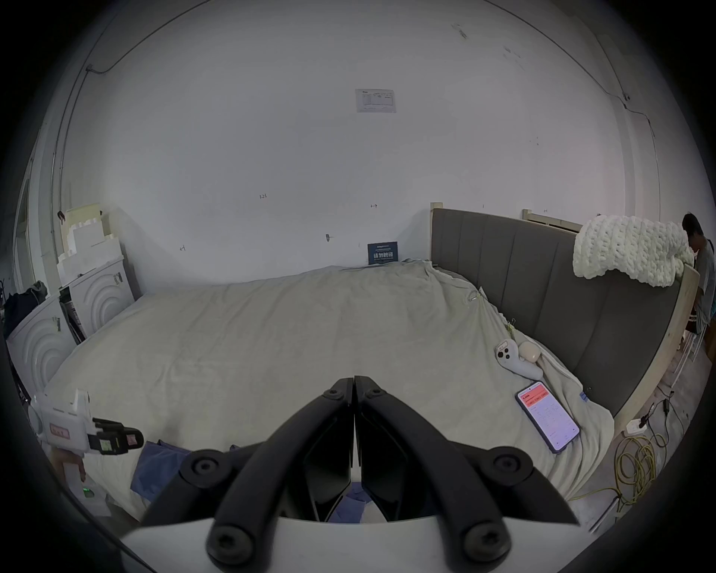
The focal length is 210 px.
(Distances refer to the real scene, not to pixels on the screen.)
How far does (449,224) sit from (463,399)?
780 millimetres

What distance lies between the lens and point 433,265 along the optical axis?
1050mm

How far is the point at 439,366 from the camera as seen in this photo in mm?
443

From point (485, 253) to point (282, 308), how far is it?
2.513 feet

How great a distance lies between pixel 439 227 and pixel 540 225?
2.046ft

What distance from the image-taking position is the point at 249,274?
1194 mm

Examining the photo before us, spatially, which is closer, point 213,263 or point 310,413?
point 310,413

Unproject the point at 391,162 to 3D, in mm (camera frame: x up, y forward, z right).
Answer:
(698, 1053, 187)

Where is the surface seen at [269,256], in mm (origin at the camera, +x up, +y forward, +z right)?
(183, 1172, -522)

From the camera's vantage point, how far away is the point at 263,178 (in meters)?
1.004

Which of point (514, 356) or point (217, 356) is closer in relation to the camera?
point (514, 356)

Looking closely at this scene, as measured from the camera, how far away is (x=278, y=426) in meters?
0.332

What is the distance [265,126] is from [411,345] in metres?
1.286

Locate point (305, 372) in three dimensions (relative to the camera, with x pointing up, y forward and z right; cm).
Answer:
(-20.1, 46.7, -12.4)

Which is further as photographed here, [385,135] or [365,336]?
[385,135]

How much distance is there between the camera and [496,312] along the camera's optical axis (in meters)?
0.551

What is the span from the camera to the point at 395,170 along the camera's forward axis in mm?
1071

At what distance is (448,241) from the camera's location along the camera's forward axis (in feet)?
3.022

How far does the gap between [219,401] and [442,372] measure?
20.30 inches

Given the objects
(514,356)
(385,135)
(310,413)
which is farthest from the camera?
(385,135)

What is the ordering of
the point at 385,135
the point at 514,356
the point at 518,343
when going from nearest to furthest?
1. the point at 514,356
2. the point at 518,343
3. the point at 385,135

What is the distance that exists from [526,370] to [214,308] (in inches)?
43.78

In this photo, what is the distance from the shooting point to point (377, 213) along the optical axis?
3.796 feet
